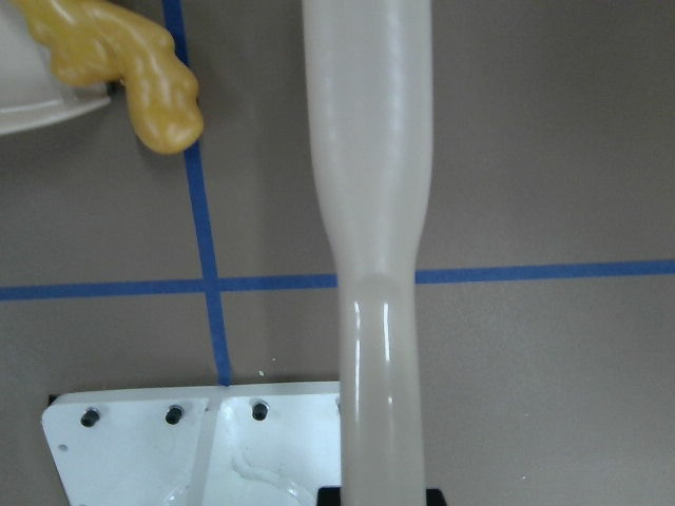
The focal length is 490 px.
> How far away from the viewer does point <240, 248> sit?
Point <240, 248> appears at a camera distance of 31.3cm.
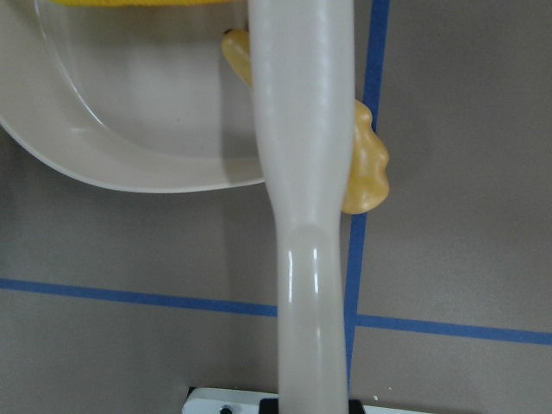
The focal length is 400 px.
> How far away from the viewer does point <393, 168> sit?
Point <393, 168> appears at a camera distance of 25.9cm.
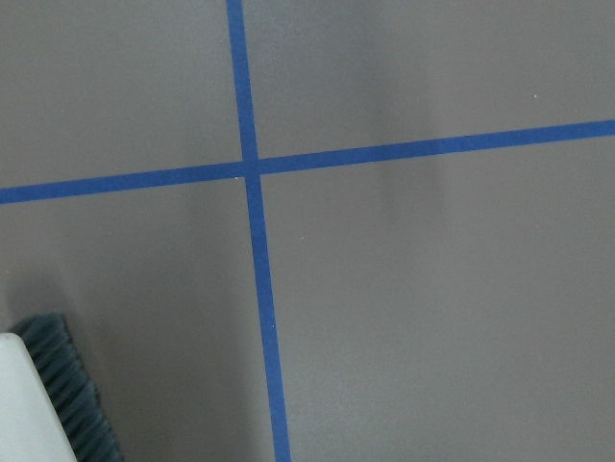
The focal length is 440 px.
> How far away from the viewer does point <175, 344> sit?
Point <175, 344> appears at a camera distance of 28.7cm.
